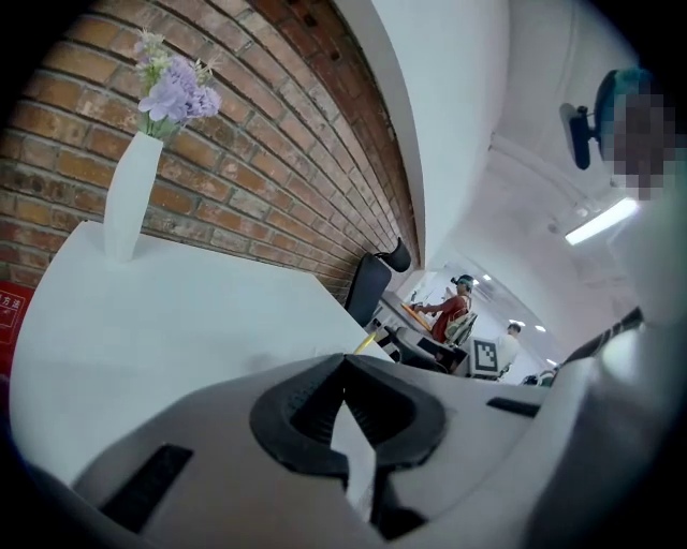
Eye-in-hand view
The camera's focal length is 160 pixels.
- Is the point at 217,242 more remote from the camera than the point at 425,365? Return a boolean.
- true
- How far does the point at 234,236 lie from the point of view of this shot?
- 16.5 inches
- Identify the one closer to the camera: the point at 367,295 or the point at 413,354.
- the point at 413,354
